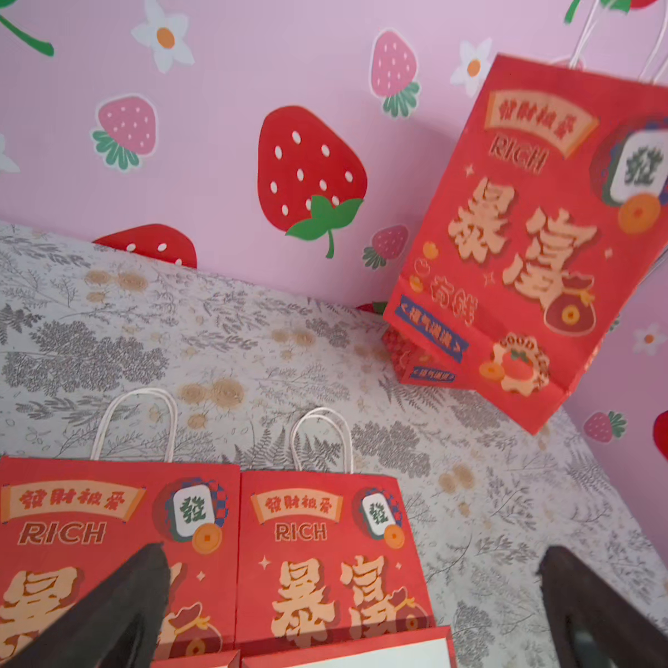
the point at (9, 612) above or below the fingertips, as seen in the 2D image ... below
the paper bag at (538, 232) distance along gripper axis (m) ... 0.273
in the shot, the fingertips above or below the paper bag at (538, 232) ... below
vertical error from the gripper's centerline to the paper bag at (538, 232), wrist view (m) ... 0.024 up
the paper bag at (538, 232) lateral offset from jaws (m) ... 0.152 to the right
